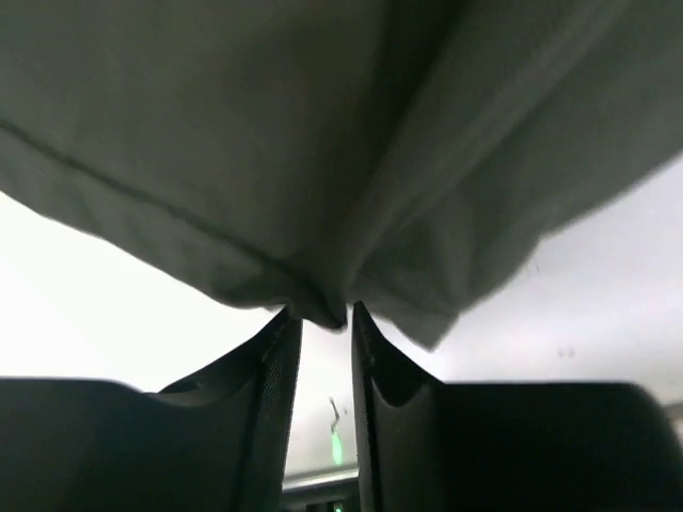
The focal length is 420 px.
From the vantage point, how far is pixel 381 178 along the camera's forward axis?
4.80 inches

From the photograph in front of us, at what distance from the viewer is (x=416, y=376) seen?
8.2 centimetres

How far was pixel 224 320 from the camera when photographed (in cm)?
17.3

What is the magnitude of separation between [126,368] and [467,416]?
0.200 metres

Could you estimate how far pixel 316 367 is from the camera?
201mm

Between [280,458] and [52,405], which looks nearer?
[52,405]

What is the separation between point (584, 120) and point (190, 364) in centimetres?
18.1

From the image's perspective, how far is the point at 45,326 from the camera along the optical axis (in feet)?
0.562

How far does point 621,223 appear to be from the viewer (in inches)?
5.67

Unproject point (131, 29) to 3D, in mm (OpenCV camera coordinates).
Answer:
(-48, -53, 95)

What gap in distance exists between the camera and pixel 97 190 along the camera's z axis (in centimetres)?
12.6

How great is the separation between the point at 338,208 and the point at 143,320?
0.320ft

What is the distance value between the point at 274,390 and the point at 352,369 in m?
0.082

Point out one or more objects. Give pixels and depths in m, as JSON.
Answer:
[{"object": "shorts", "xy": [320, 159], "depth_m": 0.121}]

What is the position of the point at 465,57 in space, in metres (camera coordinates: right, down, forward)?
(0.029, -0.047, 0.096)

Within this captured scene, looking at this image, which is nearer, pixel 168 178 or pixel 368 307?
pixel 168 178

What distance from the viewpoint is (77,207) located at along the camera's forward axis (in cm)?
12.9
